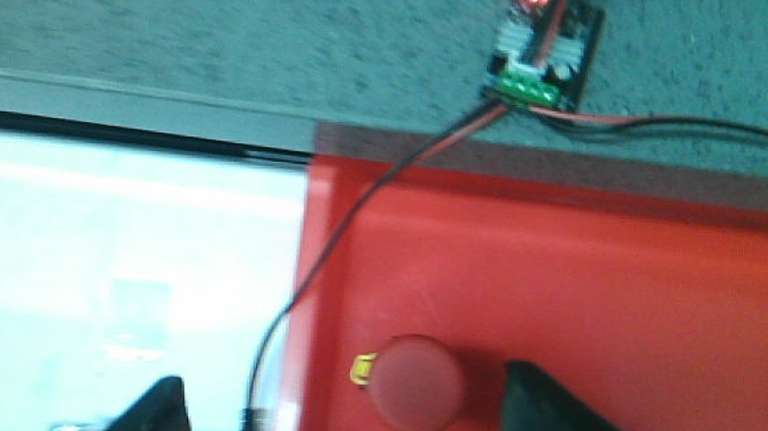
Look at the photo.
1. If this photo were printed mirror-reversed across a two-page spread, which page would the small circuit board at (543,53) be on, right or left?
Left
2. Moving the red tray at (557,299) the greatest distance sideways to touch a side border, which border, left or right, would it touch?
Left
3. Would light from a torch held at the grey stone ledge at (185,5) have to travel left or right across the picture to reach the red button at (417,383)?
Right
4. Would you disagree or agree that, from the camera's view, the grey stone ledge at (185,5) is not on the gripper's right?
Agree
